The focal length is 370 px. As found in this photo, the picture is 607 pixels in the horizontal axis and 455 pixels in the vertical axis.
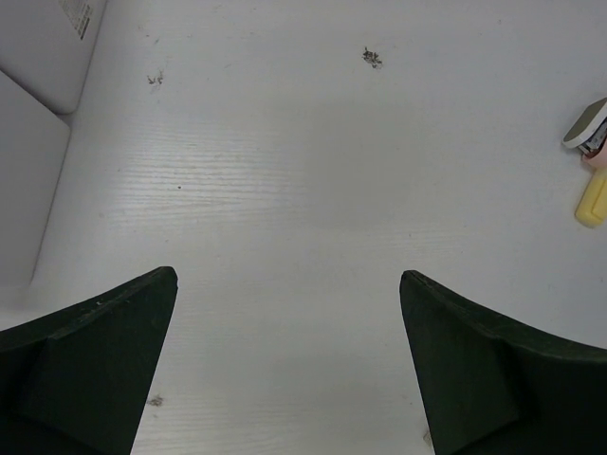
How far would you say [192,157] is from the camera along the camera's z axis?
32.0 centimetres

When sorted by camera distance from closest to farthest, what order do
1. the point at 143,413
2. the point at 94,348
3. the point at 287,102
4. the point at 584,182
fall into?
the point at 94,348 → the point at 143,413 → the point at 287,102 → the point at 584,182

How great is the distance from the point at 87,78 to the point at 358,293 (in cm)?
30.1

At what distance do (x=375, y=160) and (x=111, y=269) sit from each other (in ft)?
0.806

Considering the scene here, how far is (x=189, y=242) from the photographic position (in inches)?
12.32

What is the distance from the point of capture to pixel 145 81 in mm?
323

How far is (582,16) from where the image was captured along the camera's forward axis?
14.74 inches

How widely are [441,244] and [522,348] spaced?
0.279 m

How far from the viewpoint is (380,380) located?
318 mm

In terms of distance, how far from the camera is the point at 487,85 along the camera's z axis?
14.01 inches

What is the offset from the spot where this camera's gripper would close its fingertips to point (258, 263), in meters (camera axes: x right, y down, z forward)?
(-0.030, 0.008, 0.168)

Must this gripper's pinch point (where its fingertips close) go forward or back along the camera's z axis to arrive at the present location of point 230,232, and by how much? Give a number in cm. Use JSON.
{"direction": "forward", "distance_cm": 16.8}

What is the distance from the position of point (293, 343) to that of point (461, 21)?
34.7 cm

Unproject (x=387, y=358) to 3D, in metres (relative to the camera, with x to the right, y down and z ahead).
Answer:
(0.076, 0.109, 0.320)

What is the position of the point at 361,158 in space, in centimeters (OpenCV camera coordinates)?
(5.6, -6.8, 33.6)

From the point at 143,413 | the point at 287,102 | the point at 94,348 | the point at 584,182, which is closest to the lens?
the point at 94,348

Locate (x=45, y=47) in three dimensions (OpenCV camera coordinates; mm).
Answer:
(-179, -131, 259)

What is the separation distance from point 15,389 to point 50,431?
0.65 inches

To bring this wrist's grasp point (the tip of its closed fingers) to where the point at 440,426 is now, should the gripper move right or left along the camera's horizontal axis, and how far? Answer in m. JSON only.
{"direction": "right", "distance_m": 0.046}

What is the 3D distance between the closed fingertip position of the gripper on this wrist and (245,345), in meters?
0.182

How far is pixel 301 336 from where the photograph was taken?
12.38 inches

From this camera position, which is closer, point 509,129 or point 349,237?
point 349,237

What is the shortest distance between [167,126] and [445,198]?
0.842ft

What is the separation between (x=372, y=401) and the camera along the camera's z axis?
31.5 cm

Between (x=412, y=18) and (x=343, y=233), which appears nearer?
(x=343, y=233)

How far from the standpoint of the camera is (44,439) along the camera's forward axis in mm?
77

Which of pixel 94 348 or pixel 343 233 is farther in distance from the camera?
pixel 343 233
